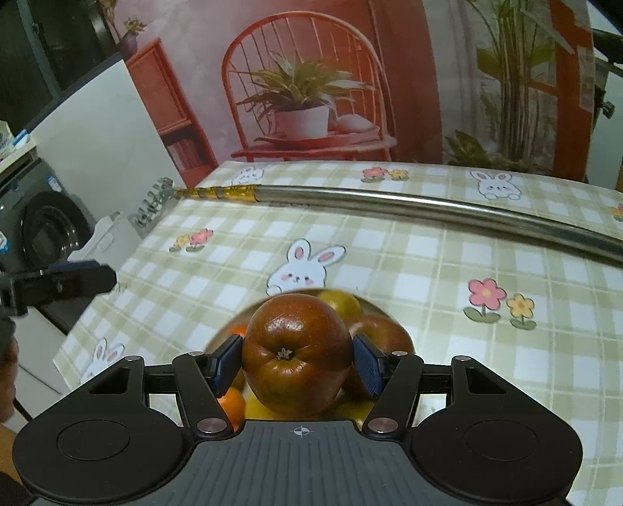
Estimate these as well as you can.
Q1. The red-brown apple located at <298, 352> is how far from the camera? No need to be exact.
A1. 5 in

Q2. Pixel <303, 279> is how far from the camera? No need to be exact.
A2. 13 in

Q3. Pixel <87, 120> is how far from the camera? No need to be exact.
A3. 39 in

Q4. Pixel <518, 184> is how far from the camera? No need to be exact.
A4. 13 in

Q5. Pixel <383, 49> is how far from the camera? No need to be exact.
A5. 18 in

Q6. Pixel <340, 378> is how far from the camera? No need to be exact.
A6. 5 in

